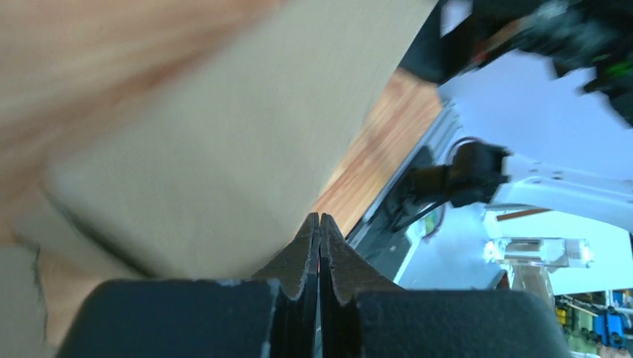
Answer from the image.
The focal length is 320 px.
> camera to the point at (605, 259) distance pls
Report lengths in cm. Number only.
204.9
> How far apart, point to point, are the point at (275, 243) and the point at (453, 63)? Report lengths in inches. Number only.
10.1
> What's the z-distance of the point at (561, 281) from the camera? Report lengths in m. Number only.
2.298
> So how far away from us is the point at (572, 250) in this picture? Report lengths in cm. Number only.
70.1
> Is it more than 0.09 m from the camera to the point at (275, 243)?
yes
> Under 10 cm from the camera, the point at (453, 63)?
no
